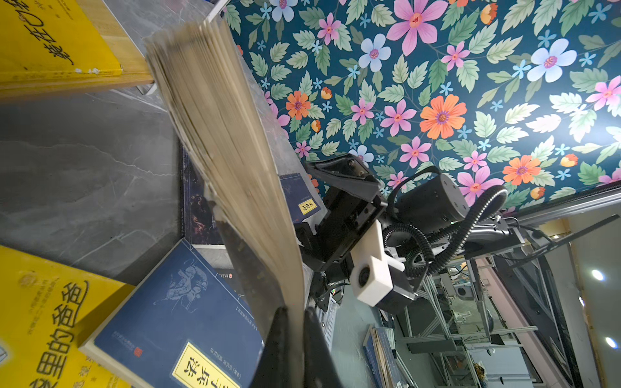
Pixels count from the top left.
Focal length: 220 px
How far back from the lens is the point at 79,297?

Roughly 7.5 inches from the viewpoint.

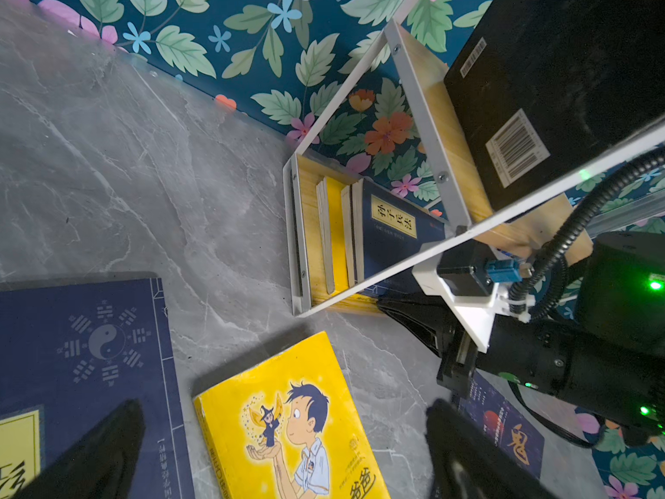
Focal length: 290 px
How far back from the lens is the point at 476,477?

Roughly 3.0 inches from the viewpoint.

